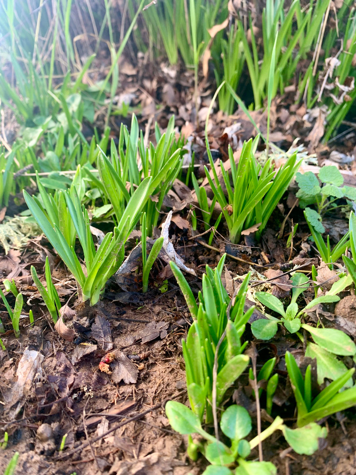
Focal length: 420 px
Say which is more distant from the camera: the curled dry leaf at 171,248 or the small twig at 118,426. The curled dry leaf
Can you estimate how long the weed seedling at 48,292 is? 6.2 cm
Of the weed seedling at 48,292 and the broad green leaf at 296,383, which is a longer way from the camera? The weed seedling
